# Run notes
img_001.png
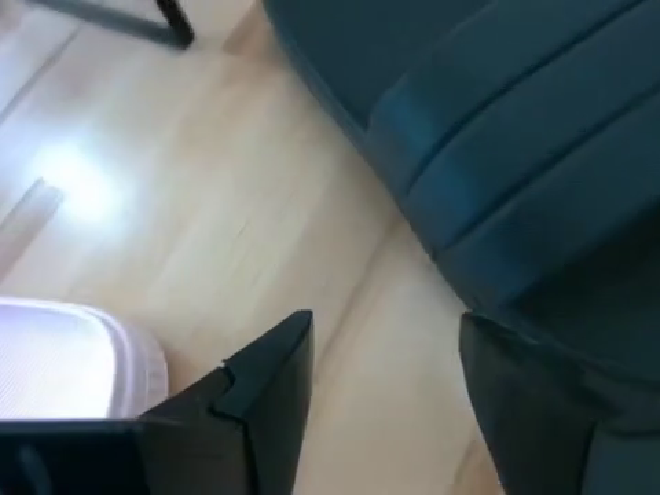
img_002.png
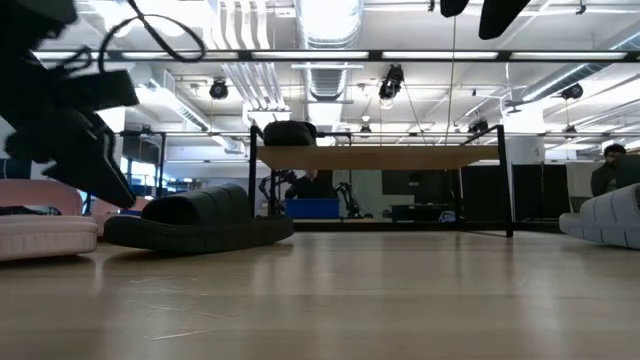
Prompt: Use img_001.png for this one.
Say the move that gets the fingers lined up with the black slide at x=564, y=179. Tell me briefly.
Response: Jog 1.9 in to the right and 1.3 in up.

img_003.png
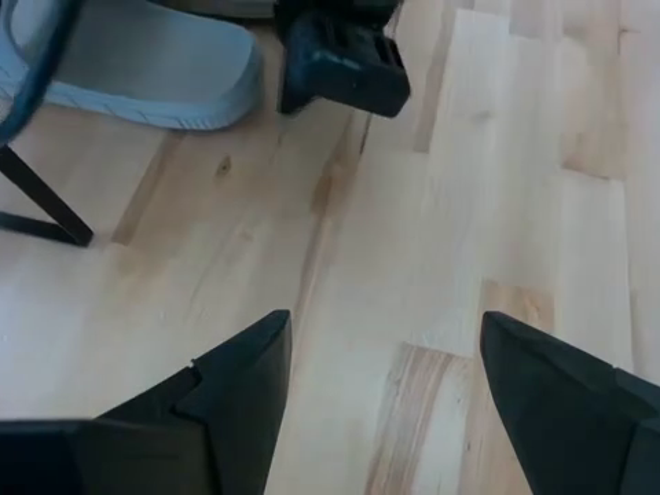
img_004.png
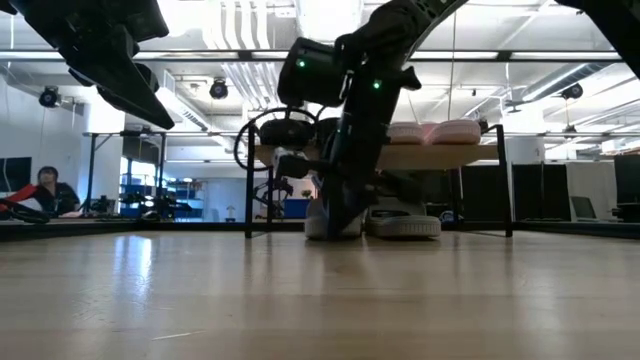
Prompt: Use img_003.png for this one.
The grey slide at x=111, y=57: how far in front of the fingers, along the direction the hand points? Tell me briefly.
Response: It's 8.8 in.

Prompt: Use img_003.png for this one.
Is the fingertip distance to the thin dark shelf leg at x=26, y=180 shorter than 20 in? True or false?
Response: true

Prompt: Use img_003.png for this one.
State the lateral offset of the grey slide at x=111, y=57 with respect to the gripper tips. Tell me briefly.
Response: 6.6 in to the left to line up with the grey slide at x=111, y=57.

